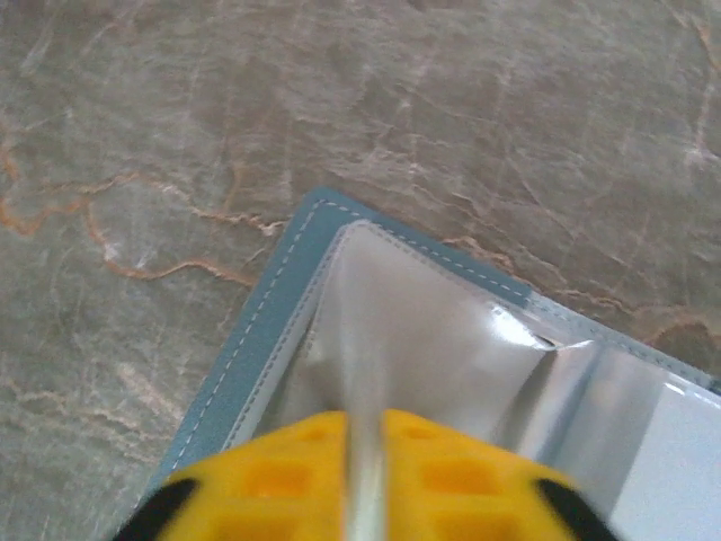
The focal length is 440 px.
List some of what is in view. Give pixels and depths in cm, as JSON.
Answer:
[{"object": "teal-blue card holder", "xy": [265, 327], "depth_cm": 10.5}]

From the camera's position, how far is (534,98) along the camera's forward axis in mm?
113

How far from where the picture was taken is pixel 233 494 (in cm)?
6.1

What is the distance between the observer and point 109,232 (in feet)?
0.361

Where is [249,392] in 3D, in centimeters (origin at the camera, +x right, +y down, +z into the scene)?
(-2.7, 2.9, 10.3)

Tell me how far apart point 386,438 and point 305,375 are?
3.2 centimetres

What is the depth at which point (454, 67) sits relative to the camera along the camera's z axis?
115 millimetres

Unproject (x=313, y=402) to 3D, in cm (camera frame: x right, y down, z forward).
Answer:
(-1.2, 3.1, 10.2)

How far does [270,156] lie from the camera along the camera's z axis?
0.368 feet

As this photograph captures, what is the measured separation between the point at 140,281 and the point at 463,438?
8.3 cm

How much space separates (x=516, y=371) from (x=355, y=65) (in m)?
0.087

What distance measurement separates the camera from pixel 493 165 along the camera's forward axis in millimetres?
111

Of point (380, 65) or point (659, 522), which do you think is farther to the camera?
point (380, 65)

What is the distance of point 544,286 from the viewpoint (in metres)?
0.105

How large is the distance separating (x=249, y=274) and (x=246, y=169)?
2.7 cm

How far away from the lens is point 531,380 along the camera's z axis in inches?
3.90

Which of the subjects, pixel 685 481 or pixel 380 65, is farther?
pixel 380 65
